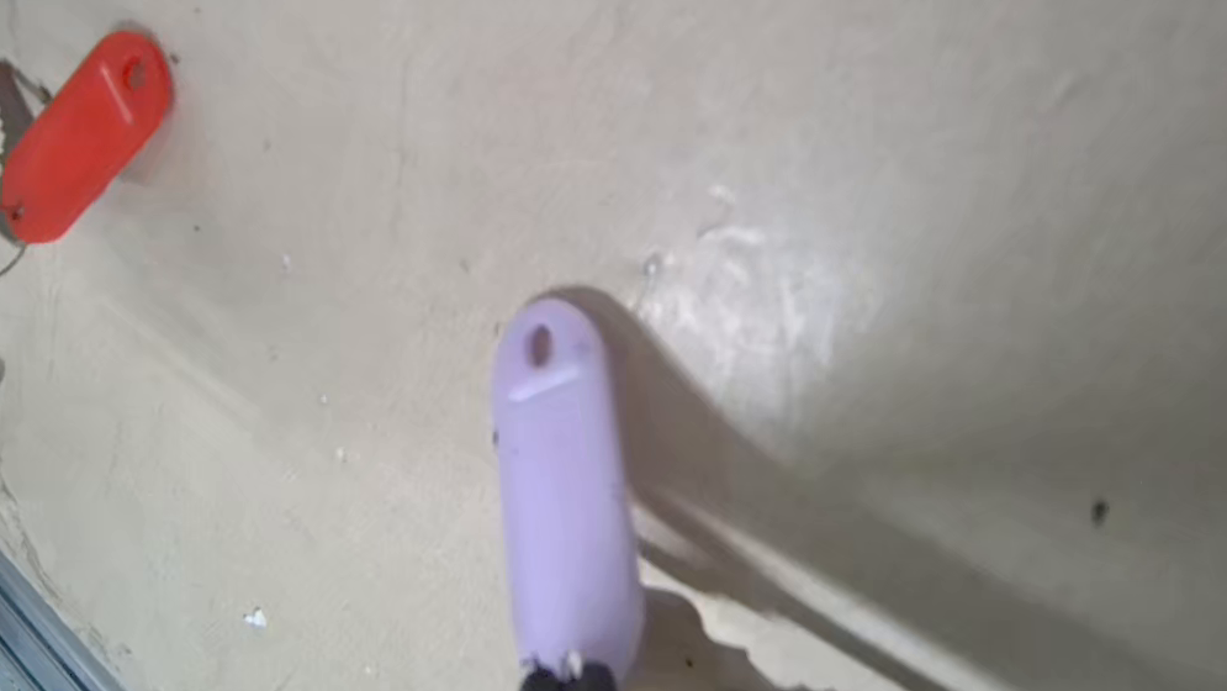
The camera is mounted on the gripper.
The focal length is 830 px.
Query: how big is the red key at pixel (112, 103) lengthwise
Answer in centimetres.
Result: Somewhere around 4.8 cm.
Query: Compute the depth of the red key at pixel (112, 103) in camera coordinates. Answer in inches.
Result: 6.1 in from the camera.
